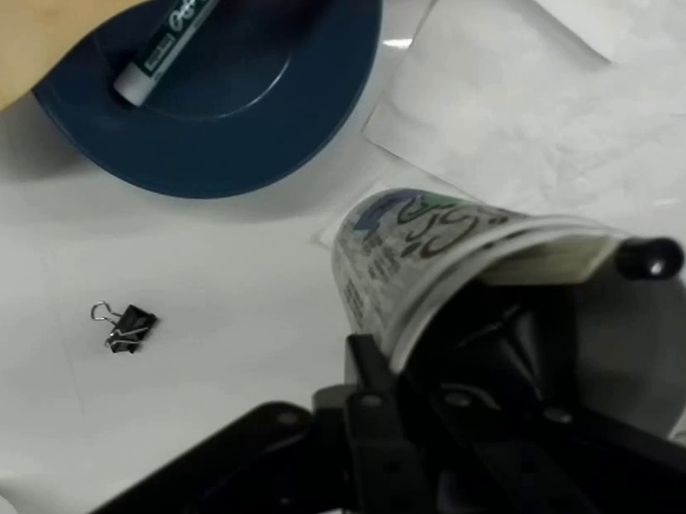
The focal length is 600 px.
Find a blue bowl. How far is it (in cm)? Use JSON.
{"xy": [250, 104], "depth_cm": 36.5}
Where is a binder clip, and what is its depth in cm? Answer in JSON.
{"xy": [133, 323], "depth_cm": 42.3}
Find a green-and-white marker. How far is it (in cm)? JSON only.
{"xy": [148, 67], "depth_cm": 33.0}
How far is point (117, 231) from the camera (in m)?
0.40
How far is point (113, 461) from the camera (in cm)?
48.6
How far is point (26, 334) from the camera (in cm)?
41.8
